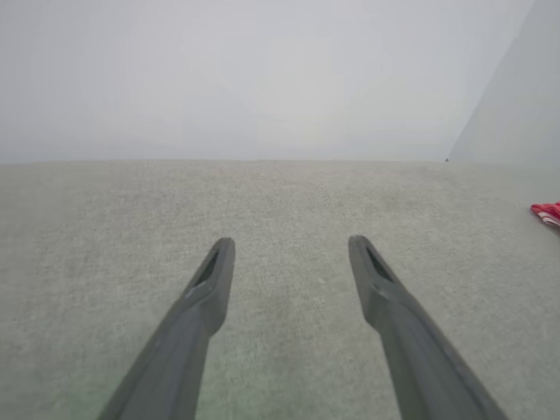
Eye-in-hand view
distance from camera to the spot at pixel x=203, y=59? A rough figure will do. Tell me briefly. 364 millimeters from the camera.
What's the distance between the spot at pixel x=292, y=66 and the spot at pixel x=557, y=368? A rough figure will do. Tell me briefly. Estimated: 419 millimeters.
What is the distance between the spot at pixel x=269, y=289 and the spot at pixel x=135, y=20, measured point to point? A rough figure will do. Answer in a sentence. It comes to 332 millimeters.
